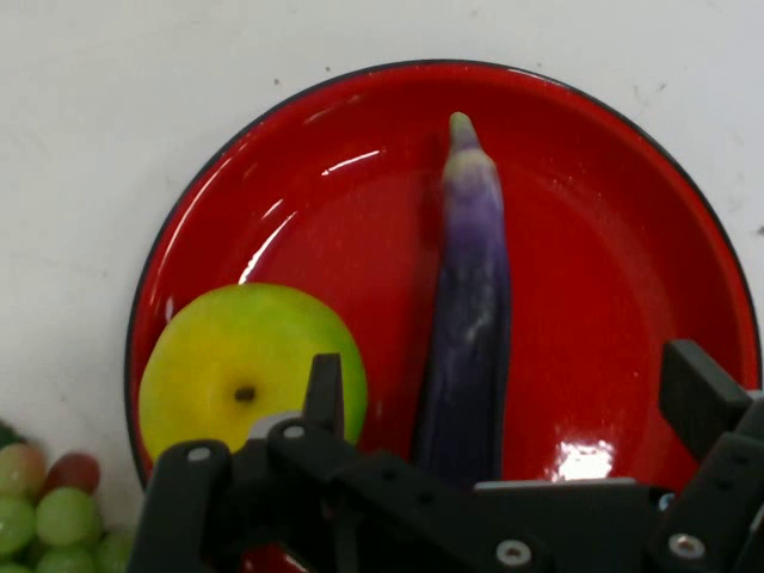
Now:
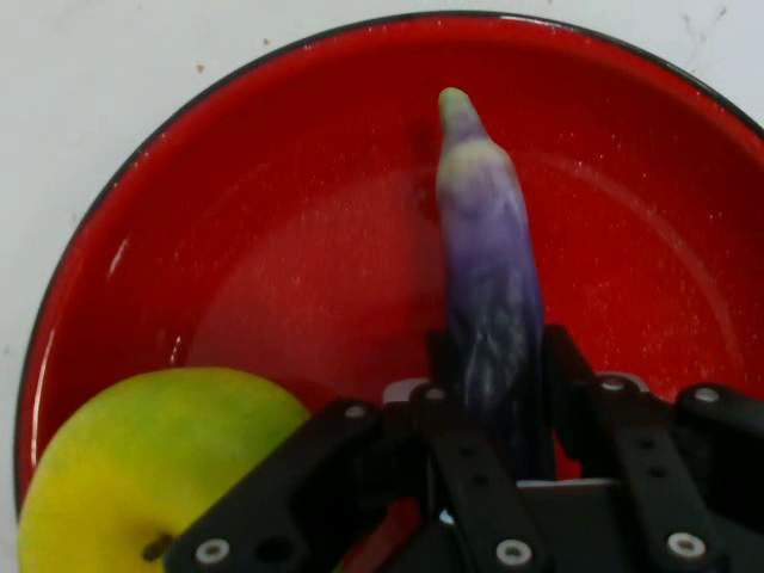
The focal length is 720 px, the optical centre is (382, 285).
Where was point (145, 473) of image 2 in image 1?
[244, 340]
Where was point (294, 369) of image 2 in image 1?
[330, 306]
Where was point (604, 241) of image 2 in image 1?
[562, 237]
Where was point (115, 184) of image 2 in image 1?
[225, 155]
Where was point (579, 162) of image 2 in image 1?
[553, 181]
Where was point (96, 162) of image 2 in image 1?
[195, 143]
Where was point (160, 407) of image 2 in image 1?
[254, 303]
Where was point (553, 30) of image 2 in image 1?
[544, 83]
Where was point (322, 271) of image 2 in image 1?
[358, 238]
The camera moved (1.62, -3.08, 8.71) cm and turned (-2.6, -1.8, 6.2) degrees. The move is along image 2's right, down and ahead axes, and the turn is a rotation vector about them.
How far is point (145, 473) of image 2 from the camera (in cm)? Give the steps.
In image 1: (244, 340)
Lens distortion: small
Corrected for the turn = (244, 340) rotated by (2.6, 1.8, -6.2) degrees = (273, 320)
Disparity in y = 320 - 473 = -153 px
Pixels from centre = 320 - 285 = 35 px
Depth = (focal length * move down - pixels from centre * move ahead) / disparity = (720 * (-3.08) - 35 * 8.71) / (-153) = (-2217.6 - 304.85) / (-153) = -2522.45 / (-153) = 16.5 cm
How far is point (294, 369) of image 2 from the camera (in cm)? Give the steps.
In image 1: (330, 306)
Lens distortion: small
Corrected for the turn = (330, 306) rotated by (2.6, 1.8, -6.2) degrees = (353, 278)
Disparity in y = 278 - 369 = -91 px
Pixels from centre = 278 - 285 = -7 px
Depth = (focal length * move down - pixels from centre * move ahead) / disparity = (720 * (-3.08) - (-7) * 8.71) / (-91) = (-2217.6 - (-60.97)) / (-91) = -2156.63 / (-91) = 23.7 cm
